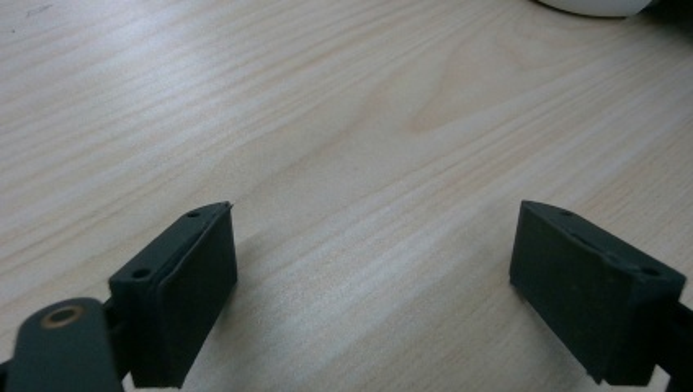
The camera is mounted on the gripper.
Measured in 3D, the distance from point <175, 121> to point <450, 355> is 12 cm.
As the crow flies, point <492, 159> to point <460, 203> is 2 cm.
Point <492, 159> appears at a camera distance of 12 cm.
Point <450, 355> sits 9 cm from the camera.
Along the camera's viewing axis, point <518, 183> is 12 cm out.
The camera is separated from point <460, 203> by 11 cm.
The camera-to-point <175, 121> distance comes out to 13 cm.
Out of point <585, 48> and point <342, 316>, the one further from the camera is point <585, 48>.
